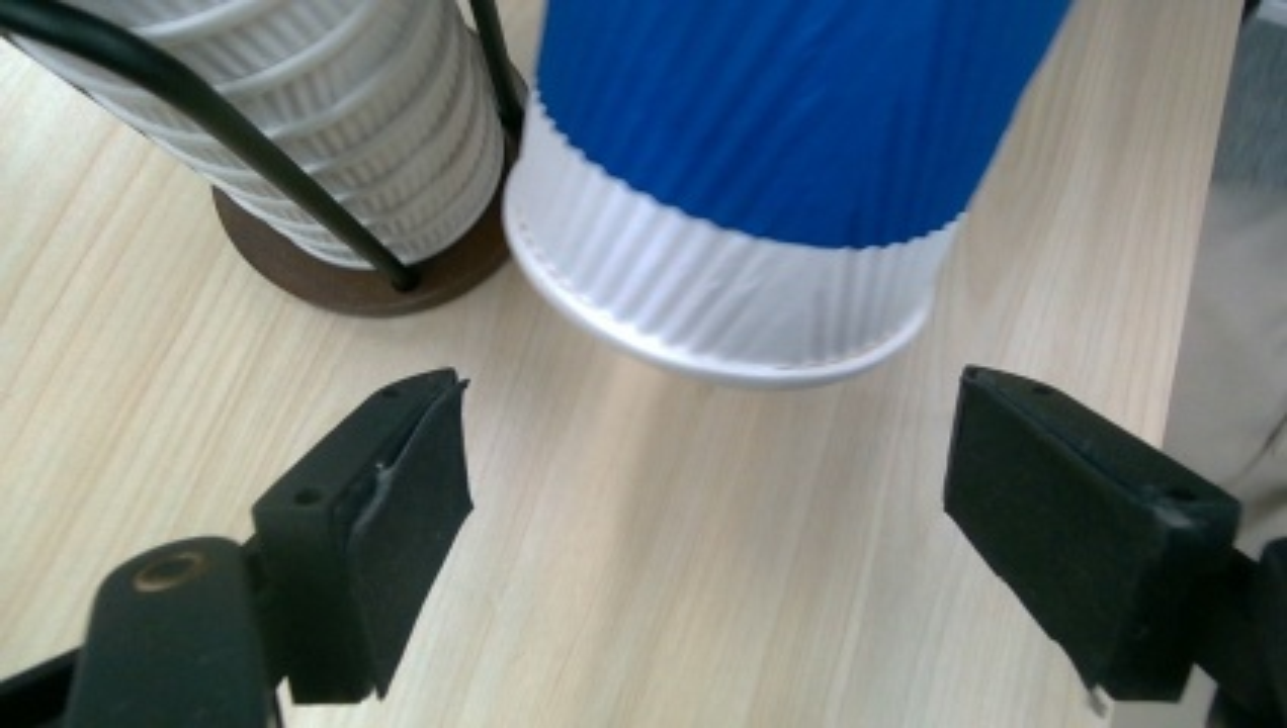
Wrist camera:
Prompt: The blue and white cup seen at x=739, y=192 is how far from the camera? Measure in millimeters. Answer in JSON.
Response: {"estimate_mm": 78}

